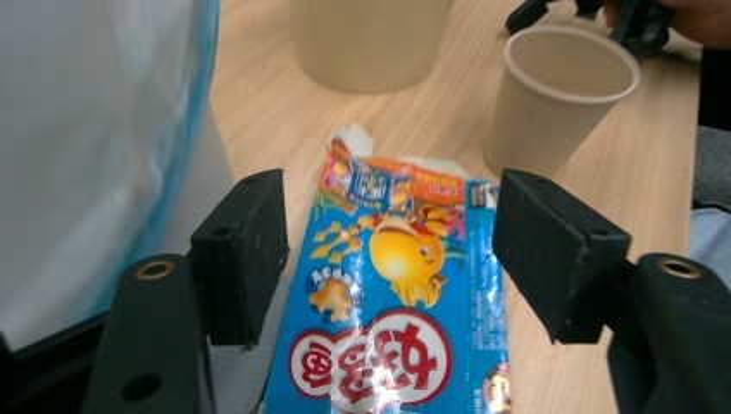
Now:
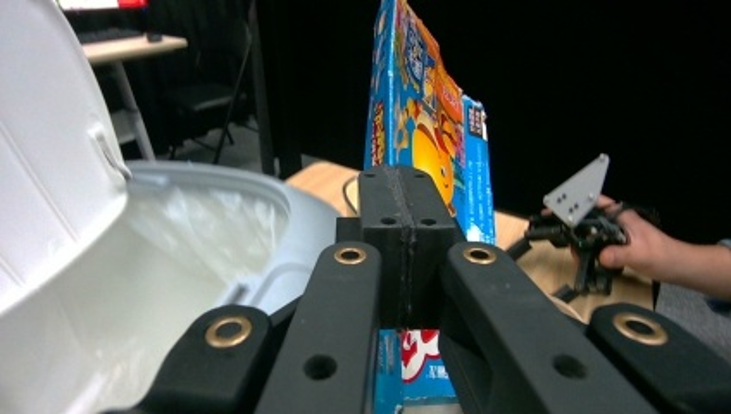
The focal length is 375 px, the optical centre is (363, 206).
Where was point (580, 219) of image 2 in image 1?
out of view
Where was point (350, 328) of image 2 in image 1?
on the gripper
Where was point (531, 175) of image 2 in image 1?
out of view
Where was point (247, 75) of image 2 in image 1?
out of view
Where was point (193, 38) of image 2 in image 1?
out of view
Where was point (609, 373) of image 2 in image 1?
on the gripper
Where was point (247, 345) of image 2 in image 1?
on the gripper
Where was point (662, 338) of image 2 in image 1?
on the gripper
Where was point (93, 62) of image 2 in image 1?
out of view
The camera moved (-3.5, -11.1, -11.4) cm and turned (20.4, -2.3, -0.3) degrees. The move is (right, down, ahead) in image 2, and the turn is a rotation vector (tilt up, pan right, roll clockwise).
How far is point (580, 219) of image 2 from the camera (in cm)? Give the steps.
Match in image 1: out of view, so can't triangulate
Estimated depth ≈ 42.2 cm
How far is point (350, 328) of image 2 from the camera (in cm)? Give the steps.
Match in image 1: it moves with the camera, so can't triangulate
Estimated depth ≈ 5.8 cm
